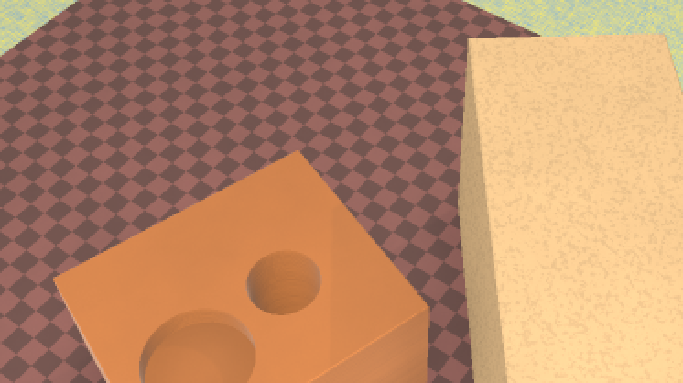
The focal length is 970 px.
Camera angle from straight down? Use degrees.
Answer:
38
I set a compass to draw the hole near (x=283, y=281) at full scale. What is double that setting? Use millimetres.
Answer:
33
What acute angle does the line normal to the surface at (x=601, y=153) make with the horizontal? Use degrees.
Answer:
90
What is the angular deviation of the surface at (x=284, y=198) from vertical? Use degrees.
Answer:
90
